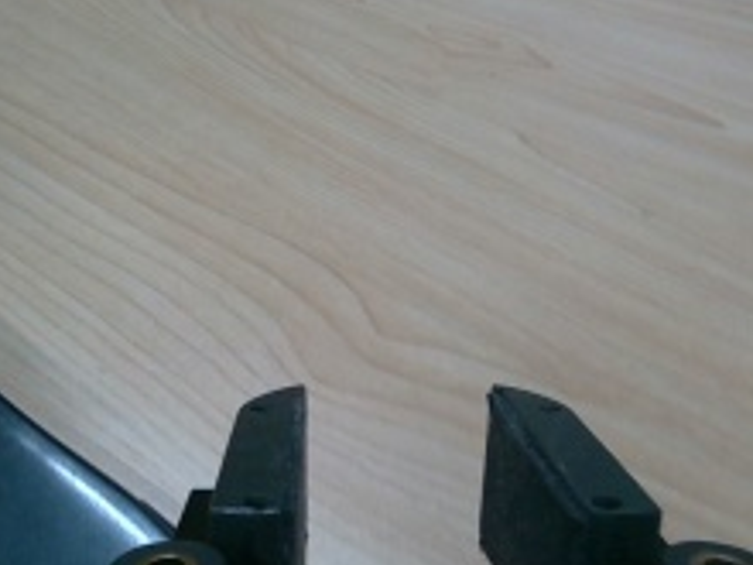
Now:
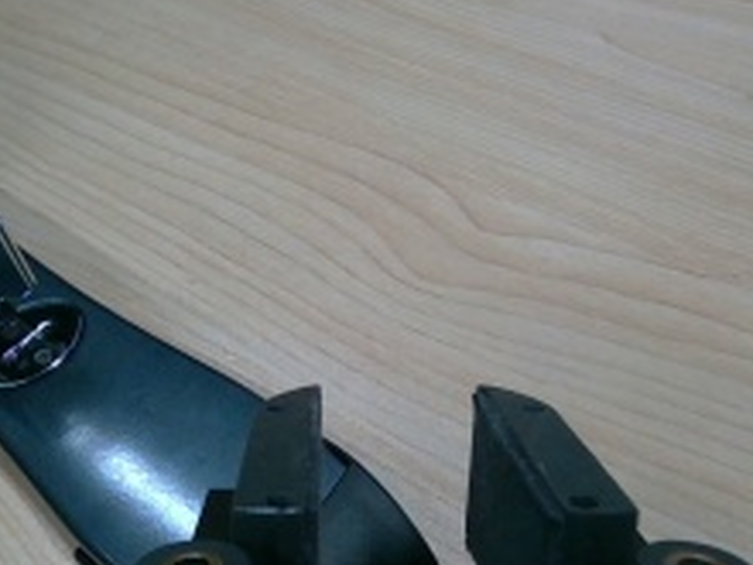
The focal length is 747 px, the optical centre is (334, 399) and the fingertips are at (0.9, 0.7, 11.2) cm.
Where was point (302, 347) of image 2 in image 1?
[199, 447]
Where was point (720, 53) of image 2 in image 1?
[625, 163]
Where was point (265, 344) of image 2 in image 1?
[165, 442]
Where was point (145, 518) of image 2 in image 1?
out of view
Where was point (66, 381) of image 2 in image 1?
out of view
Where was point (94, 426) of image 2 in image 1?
out of view
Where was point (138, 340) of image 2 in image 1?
[39, 440]
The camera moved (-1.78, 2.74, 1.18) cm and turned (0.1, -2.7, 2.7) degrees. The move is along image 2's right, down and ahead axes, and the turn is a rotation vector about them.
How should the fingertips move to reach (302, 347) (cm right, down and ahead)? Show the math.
Same point in image 1: (199, 447)
Lens distortion: small
Without the rotation = (199, 447) rotated by (-0.1, 2.7, -2.7) degrees = (237, 453)
Parallax in y = 453 - 347 = 106 px
Pixels from centre = 453 - 399 = 54 px
Depth = (focal length * move down - pixels from centre * move ahead) / parallax = (747 * 2.74 - 54 * 1.18) / 106 = (2046.78 - 63.72) / 106 = 1983.06 / 106 = 18.7 cm
Right of the camera = (x - centre x) * depth / focal length = (302 - 334) * 18.7 / 747 = -0.8 cm
Down from the camera = (y - centre y) * depth / focal length = (347 - 399) * 18.7 / 747 = -1.3 cm
Offset = (right, down, depth) - fingertips = (-0.8, -1.3, 18.7) - (0.9, 0.7, 11.2) = (-1.7, -2.0, 7.5) cm
Would closing now pinch that exact spot? no
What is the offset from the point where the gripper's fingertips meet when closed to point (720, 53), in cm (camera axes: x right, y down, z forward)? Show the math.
Same point in image 1: (625, 163)
Lens distortion: small
Without the rotation = (625, 163) rotated by (-0.1, 2.7, -2.7) degrees = (654, 145)
Parallax in y = 145 - 53 = 92 px
Pixels from centre = 145 - 399 = -254 px
Depth = (focal length * move down - pixels from centre * move ahead) / parallax = (747 * 2.74 - (-254) * 1.18) / 92 = (2046.78 - (-299.72)) / 92 = 2346.5 / 92 = 25.5 cm
Right of the camera ≈ 13.3 cm
Down from the camera ≈ -12.0 cm
Offset = (right, down, depth) - fingertips = (13.3, -12.0, 25.5) - (0.9, 0.7, 11.2) = (12.4, -12.7, 14.3) cm
Would closing now pinch that exact spot? no
